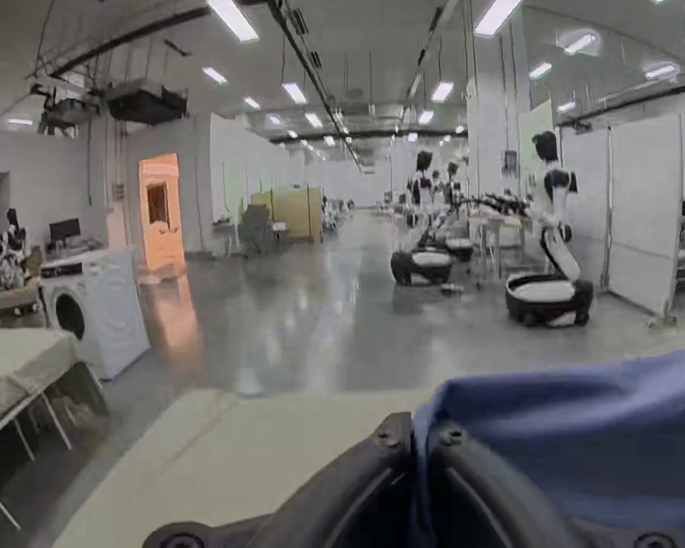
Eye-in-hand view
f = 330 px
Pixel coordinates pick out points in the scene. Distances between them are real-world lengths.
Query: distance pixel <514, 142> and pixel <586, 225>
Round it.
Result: Just about 275 centimetres.
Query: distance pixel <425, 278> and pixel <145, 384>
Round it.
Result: Just about 298 centimetres.
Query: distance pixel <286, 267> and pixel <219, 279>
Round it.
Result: Just about 112 centimetres.
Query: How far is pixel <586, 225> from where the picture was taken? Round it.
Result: Estimated at 299 centimetres.
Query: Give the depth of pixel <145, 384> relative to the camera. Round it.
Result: Roughly 203 centimetres.
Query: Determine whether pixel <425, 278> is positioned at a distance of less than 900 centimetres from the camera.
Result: Yes
